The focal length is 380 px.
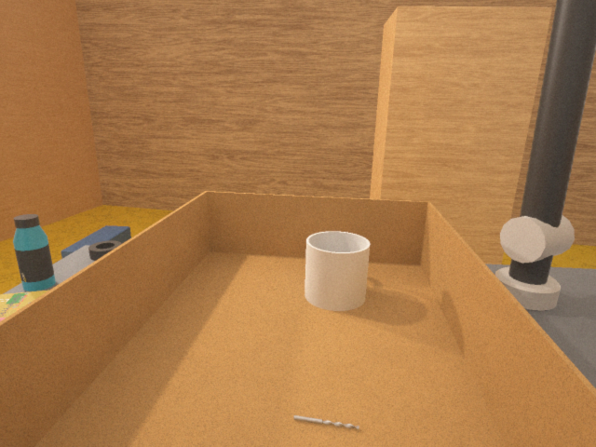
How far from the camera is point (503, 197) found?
1560mm

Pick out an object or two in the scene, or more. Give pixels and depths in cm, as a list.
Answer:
- bottle [33, 253]: 55.7 cm
- mug [336, 270]: 51.3 cm

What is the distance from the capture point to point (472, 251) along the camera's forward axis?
1.433ft

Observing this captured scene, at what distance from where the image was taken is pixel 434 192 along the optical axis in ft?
5.158

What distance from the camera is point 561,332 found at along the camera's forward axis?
0.497m

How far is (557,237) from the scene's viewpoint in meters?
0.524

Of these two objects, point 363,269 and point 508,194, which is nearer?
point 363,269

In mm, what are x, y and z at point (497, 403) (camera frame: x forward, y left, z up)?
(346, -181, -163)

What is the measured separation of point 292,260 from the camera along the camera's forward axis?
69.9 centimetres

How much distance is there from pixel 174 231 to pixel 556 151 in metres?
0.535

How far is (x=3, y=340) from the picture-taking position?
279mm

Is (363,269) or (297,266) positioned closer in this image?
(363,269)

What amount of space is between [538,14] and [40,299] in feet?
5.563

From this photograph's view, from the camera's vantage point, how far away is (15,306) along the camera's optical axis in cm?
49.0

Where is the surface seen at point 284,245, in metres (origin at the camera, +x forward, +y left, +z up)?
(0.709, 0.025, -0.041)

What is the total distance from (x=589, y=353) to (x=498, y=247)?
4.172 feet

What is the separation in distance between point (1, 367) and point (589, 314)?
68.6cm

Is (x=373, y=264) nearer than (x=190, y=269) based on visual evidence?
No
